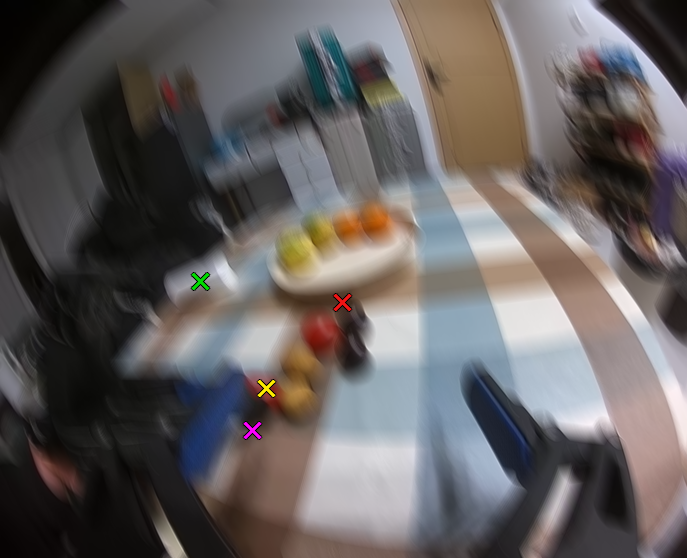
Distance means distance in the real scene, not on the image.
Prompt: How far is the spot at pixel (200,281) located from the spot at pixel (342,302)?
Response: 11.2 in

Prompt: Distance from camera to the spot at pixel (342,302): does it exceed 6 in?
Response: yes

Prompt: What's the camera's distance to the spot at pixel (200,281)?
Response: 15.9 in

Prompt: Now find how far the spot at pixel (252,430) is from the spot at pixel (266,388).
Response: 1.6 in

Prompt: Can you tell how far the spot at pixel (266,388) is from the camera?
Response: 7.2 in

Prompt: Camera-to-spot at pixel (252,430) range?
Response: 7.1 in

